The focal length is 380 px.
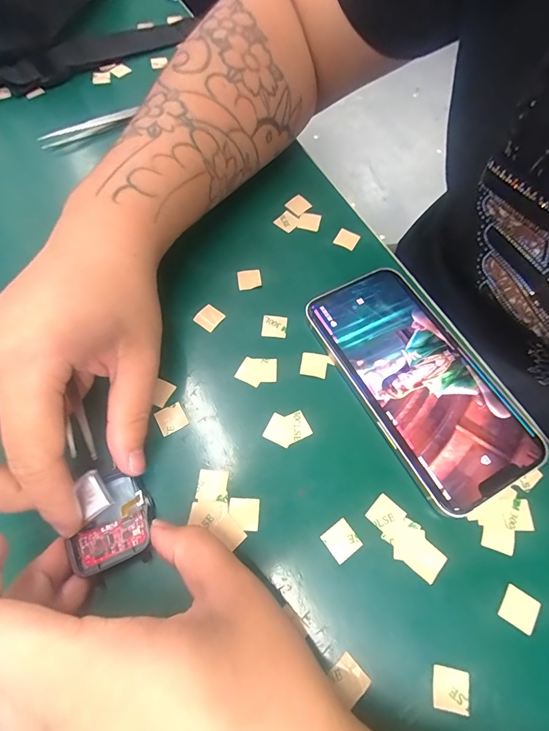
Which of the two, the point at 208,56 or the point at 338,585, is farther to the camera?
the point at 208,56

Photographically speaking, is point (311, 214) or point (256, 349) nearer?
point (256, 349)

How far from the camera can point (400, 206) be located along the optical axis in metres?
1.33

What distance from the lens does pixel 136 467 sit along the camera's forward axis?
0.18 metres

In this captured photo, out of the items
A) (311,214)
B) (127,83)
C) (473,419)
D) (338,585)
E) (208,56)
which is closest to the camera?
(338,585)

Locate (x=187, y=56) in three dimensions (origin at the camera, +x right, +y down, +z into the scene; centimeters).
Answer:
(-5.3, -18.9, 23.3)

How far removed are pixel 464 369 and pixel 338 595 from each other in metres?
0.14

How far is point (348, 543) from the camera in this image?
0.607 ft

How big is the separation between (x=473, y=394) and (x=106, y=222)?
0.21m

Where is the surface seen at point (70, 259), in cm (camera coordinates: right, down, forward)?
(-9.3, -4.9, 17.4)

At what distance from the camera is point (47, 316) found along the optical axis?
0.15 metres

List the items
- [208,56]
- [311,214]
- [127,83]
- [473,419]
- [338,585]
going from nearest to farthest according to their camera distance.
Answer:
[338,585]
[473,419]
[208,56]
[311,214]
[127,83]

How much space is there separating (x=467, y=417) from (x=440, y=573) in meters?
0.08

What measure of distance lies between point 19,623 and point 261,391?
140 millimetres

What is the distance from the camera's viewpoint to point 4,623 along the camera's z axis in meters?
0.11

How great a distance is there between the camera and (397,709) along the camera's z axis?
158mm

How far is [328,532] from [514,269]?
0.18 m

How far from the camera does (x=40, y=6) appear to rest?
33.4 cm

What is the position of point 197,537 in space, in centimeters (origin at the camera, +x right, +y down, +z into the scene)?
(-3.3, 7.4, 16.3)

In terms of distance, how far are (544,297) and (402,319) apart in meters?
0.07

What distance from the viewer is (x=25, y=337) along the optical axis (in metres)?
0.14

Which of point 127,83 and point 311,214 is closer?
point 311,214

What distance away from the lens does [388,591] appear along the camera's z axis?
0.580 feet
